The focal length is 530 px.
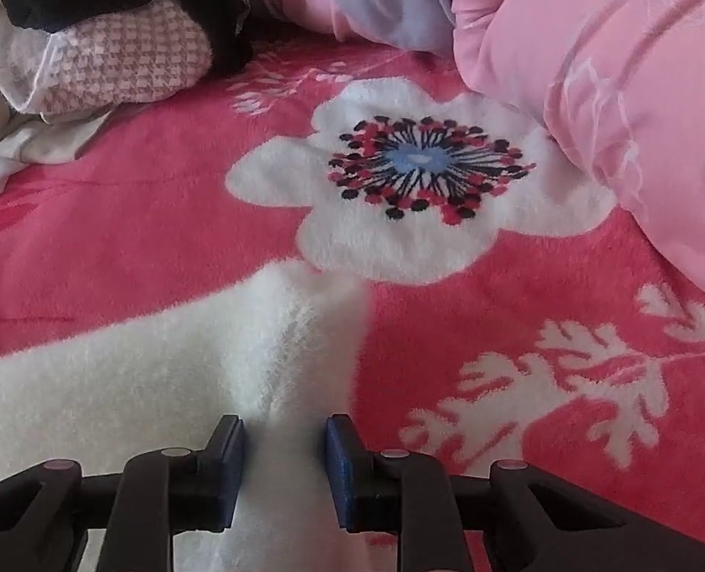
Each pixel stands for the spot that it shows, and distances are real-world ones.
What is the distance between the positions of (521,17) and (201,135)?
24.4 centimetres

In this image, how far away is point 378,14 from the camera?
15.46 inches

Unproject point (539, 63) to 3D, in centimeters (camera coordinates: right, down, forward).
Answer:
(9.8, -11.3, 24.7)

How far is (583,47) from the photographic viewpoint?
20.0 centimetres

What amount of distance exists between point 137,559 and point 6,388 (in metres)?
0.126

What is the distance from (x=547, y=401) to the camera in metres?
0.178

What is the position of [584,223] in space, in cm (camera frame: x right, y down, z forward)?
(11.8, -3.2, 25.3)

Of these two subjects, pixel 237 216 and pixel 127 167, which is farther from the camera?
pixel 127 167

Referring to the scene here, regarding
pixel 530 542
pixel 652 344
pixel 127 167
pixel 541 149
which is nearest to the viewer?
pixel 530 542

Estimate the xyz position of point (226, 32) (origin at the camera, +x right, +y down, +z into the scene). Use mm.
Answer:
(-108, -230, 439)

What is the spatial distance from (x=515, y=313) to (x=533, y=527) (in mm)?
152

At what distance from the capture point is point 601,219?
0.825 feet

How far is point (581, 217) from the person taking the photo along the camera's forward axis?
0.257m

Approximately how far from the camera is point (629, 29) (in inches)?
6.74

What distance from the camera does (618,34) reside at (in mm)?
178

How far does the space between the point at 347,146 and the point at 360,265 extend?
12.5 centimetres

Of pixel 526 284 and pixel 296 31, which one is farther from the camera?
pixel 296 31

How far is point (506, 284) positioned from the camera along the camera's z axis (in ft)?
0.752

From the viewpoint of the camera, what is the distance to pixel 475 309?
0.221 meters

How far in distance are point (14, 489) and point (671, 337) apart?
21.5 centimetres

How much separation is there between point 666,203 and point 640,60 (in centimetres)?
5.4

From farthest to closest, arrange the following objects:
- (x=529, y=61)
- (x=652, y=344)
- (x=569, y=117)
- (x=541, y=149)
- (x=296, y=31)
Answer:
(x=296, y=31) → (x=541, y=149) → (x=529, y=61) → (x=569, y=117) → (x=652, y=344)
